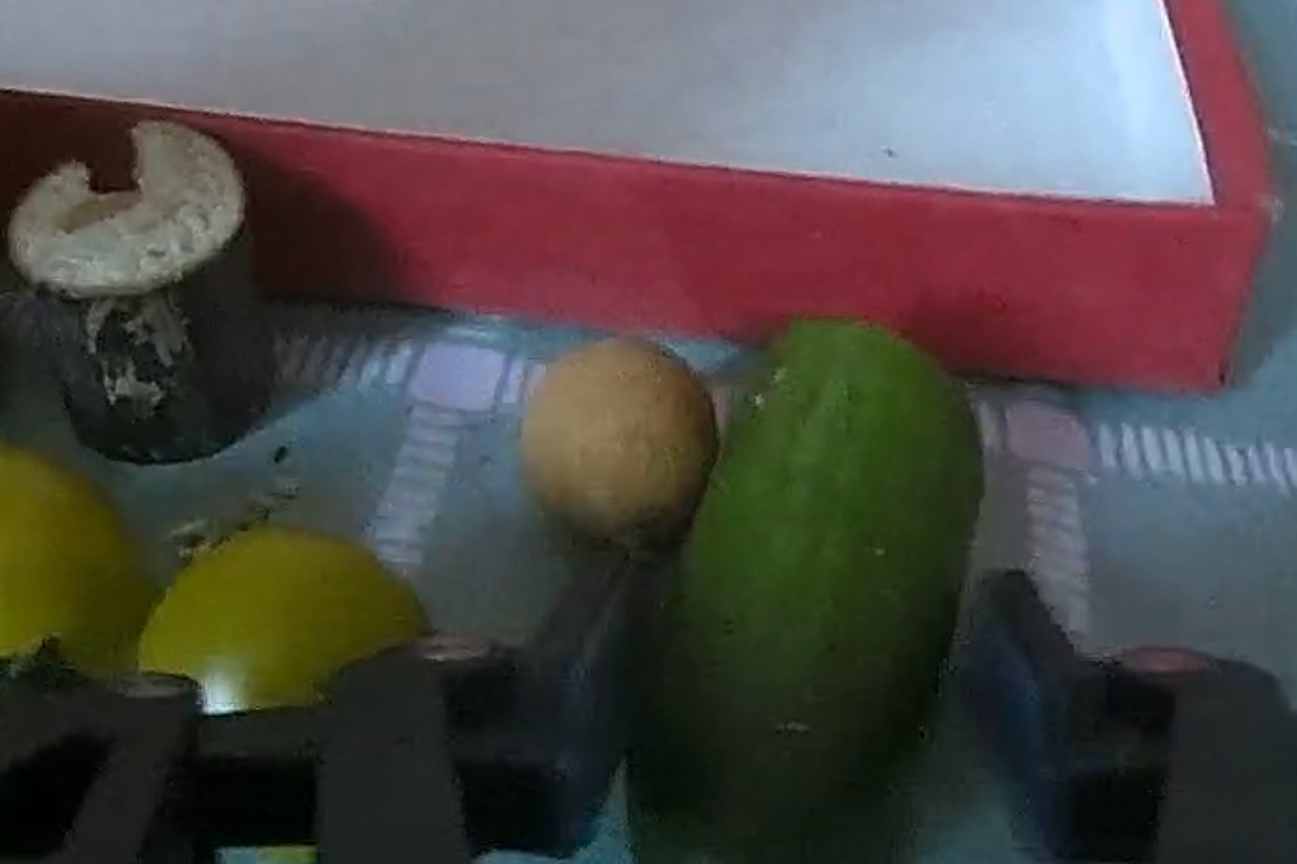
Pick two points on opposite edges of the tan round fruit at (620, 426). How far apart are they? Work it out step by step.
True size ≈ 2.7 cm
Edges: (576, 540), (652, 345)
Size in pixels = √((652 - 576)² + (540 - 345)²) = 209 px
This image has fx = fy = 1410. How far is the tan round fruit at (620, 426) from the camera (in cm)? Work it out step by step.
Distance = focal length × true size / size in pixels = 1410 × 2.7 / 209 = 18.2 cm
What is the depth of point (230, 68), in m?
0.265
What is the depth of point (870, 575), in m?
0.132
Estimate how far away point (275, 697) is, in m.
0.124
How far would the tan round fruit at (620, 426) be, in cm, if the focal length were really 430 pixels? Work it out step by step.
Distance = focal length × true size / size in pixels = 430 × 2.7 / 209 = 5.6 cm
